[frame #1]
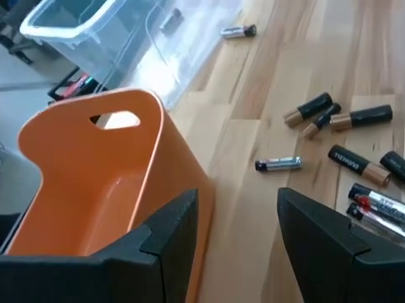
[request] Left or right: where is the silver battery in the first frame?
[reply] right
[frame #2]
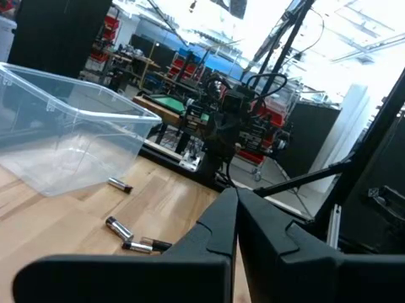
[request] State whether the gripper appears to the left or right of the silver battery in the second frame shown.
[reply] right
